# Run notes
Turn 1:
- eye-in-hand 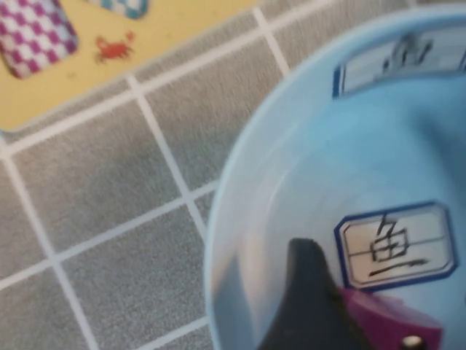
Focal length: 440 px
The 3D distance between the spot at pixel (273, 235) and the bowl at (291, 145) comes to 1.2 inches.
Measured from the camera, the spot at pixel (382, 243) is 5.7 inches away.
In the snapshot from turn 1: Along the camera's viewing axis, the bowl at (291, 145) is 5.4 inches out.
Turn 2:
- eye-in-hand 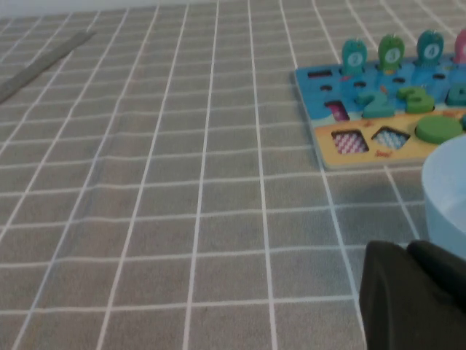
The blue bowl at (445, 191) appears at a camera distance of 11.5 inches.
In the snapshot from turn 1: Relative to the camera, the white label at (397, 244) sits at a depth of 5.7 inches.
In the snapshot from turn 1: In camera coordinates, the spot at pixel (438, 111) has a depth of 5.4 inches.
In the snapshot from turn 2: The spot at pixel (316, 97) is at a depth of 16.8 inches.
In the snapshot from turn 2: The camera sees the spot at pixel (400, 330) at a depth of 2.7 inches.
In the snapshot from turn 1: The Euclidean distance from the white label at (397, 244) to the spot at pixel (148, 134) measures 3.5 inches.
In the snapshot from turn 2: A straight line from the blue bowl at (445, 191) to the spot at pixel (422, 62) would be 8.3 inches long.
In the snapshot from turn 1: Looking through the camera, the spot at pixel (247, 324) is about 5.0 inches away.
